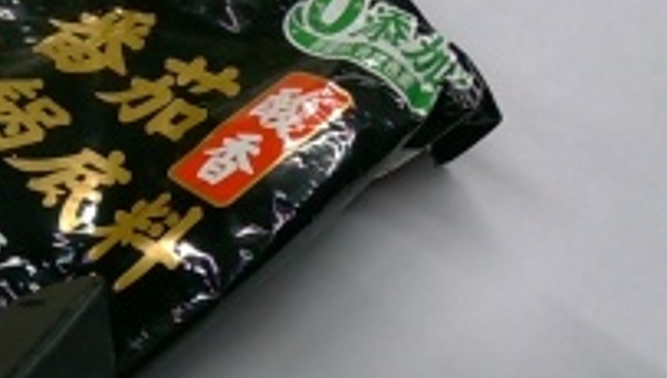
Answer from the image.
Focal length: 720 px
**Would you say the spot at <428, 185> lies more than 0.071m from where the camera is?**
Yes

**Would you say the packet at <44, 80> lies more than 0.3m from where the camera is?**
No

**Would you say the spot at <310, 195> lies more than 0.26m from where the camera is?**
No

